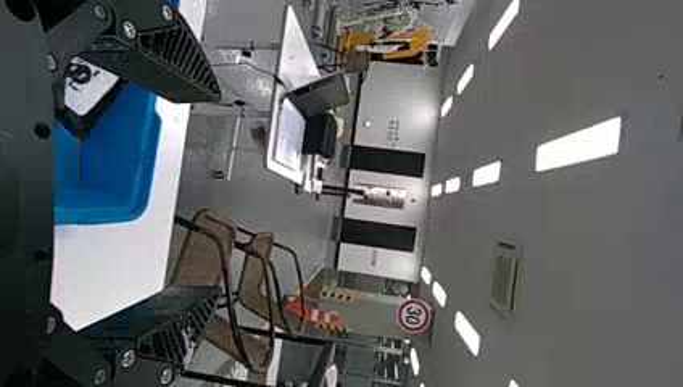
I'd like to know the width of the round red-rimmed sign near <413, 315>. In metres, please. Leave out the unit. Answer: 0.470
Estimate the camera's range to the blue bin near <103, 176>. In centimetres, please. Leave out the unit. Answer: 37.9
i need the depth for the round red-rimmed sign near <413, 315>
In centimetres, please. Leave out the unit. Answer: 479.4
